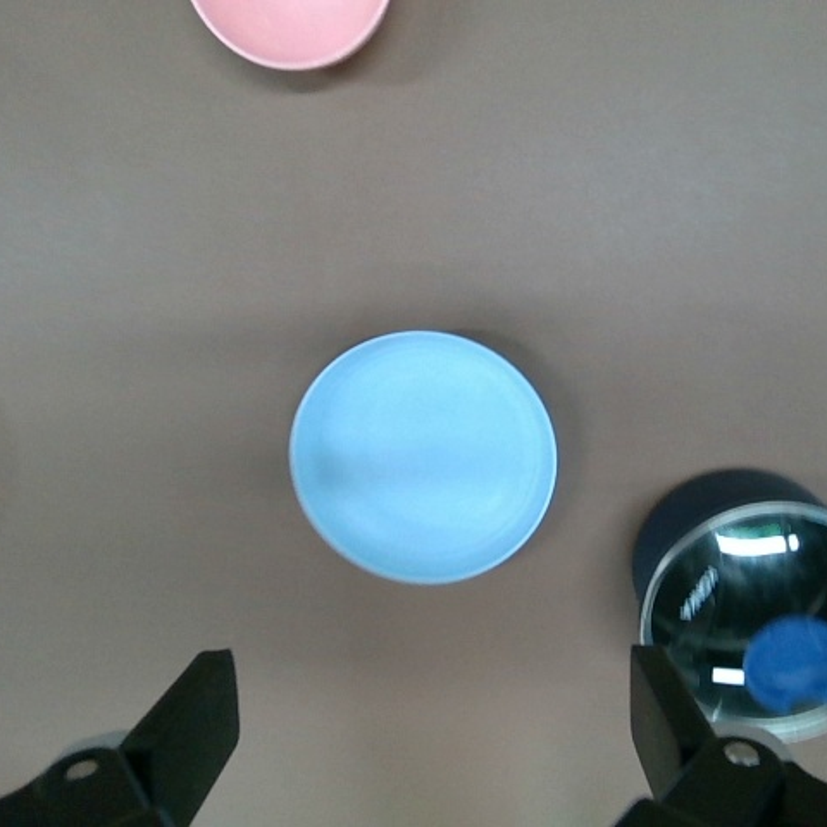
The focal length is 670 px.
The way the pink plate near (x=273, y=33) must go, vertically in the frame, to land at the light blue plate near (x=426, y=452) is down.
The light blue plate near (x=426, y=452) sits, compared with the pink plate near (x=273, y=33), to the right in the photo.
